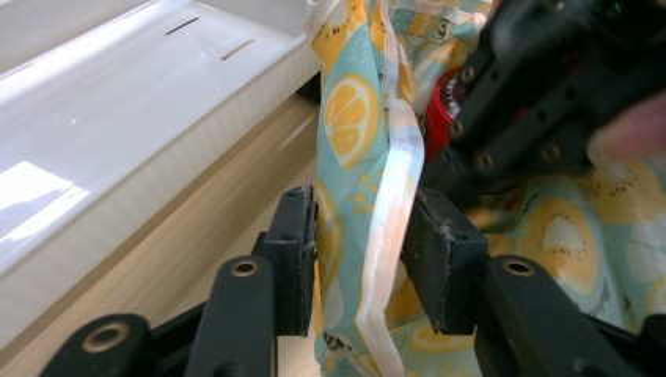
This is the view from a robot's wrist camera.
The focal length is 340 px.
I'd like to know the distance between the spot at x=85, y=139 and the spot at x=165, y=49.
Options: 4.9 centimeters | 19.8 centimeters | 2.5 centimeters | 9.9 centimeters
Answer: 9.9 centimeters
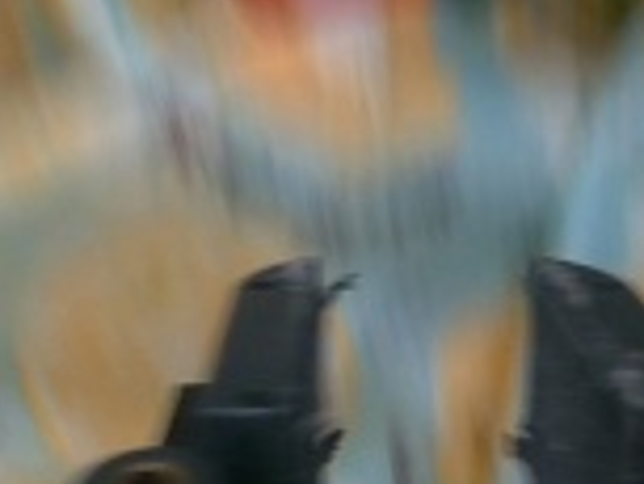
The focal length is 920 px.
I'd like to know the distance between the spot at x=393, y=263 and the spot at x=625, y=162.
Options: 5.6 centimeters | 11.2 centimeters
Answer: 5.6 centimeters
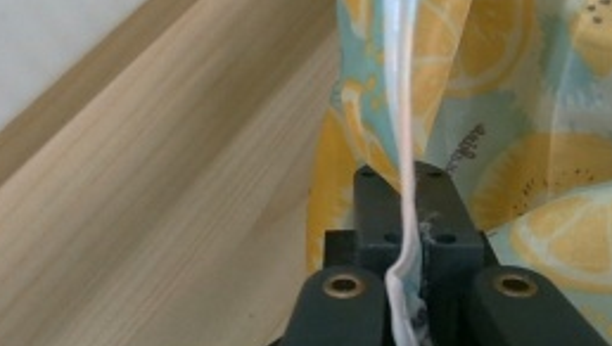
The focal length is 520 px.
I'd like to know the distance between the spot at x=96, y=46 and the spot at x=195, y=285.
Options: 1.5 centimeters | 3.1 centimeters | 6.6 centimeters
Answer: 6.6 centimeters
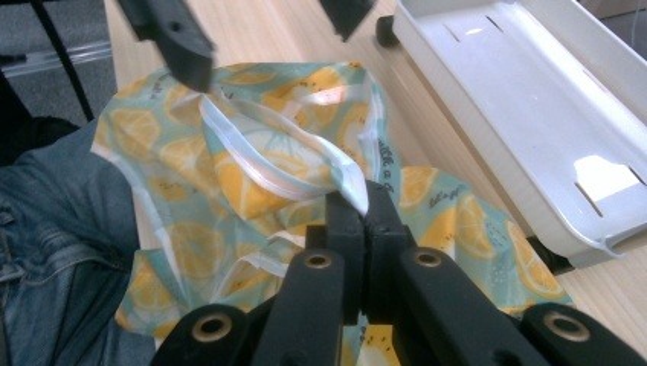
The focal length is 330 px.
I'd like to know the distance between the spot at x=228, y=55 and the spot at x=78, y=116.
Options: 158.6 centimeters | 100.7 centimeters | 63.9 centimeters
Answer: 100.7 centimeters
